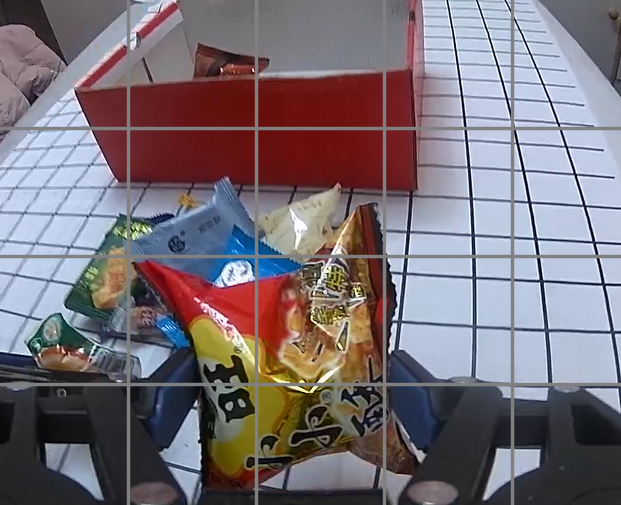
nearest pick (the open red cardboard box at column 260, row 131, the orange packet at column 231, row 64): The open red cardboard box.
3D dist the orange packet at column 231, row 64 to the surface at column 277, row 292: 0.349 m.
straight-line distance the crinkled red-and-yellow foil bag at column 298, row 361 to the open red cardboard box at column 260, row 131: 0.254 m.
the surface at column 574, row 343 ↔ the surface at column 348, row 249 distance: 0.199 m.
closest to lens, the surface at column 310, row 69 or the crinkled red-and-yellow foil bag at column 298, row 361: The crinkled red-and-yellow foil bag at column 298, row 361.
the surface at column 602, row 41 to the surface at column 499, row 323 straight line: 0.929 m.
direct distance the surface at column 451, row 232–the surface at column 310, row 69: 0.289 m.
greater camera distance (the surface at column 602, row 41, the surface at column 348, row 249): The surface at column 602, row 41.
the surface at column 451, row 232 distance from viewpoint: 0.334 m.
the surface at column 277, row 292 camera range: 0.141 m.
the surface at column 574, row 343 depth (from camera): 0.258 m.
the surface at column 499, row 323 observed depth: 0.279 m.
